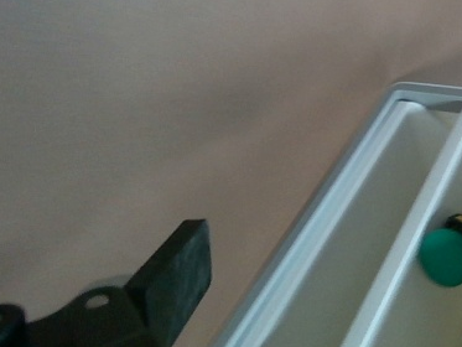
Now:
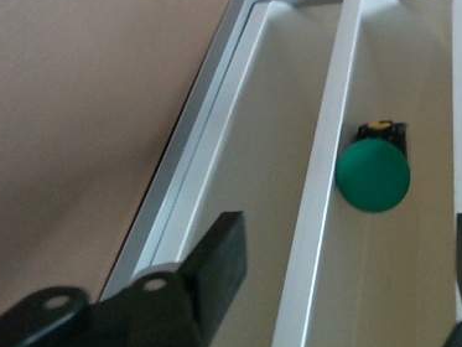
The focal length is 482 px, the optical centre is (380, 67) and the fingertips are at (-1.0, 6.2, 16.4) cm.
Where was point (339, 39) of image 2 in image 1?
[448, 145]
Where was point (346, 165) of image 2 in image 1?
[429, 243]
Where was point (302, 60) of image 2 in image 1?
[425, 149]
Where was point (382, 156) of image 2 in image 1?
[457, 245]
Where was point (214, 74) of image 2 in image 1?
[354, 151]
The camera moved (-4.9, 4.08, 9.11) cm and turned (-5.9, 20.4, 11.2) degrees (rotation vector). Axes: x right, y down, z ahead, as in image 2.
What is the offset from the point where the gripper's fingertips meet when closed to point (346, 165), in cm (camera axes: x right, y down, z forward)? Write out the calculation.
In image 1: (429, 243)
Lens distortion: small
With the camera's turn undone = (429, 243) rotated by (5.9, -20.4, -11.2) degrees = (285, 195)
Shift in x = 285 - 346 = -61 px
Pixels from centre = 285 - 380 = -95 px
Depth = (focal length × move right - pixels from centre × move ahead) / shift = (482 × (-4.9) - (-95) × 9.11) / (-61) = (-2361.8 - (-865.45)) / (-61) = -1496.35 / (-61) = 24.5 cm
Right of the camera = (x - centre x) × depth / focal length = (346 - 380) × 24.5 / 482 = -1.7 cm
Down from the camera = (y - centre y) × depth / focal length = (165 - 67) × 24.5 / 482 = 5.0 cm
Offset = (right, down, depth) - fingertips = (-1.7, 5.0, 24.5) - (-1.0, 6.2, 16.4) = (-0.7, -1.2, 8.1) cm
Between the fingers? no
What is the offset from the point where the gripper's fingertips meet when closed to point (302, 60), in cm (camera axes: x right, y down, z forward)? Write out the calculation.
In image 1: (425, 149)
Lens distortion: small
With the camera's turn undone = (425, 149) rotated by (5.9, -20.4, -11.2) degrees = (262, 107)
Shift in y = 107 - 60 = 47 px
Pixels from centre = 107 - 67 = 40 px
Depth = (focal length × move down - pixels from centre × move ahead) / shift = (482 × 4.08 - 40 × 9.11) / 47 = (1966.56 - 364.4) / 47 = 1602.16 / 47 = 34.1 cm
Right of the camera = (x - centre x) × depth / focal length = (302 - 380) × 34.1 / 482 = -5.5 cm
Down from the camera = (y - centre y) × depth / focal length = (60 - 67) × 34.1 / 482 = -0.5 cm
Offset = (right, down, depth) - fingertips = (-5.5, -0.5, 34.1) - (-1.0, 6.2, 16.4) = (-4.5, -6.7, 17.7) cm
Between the fingers? no
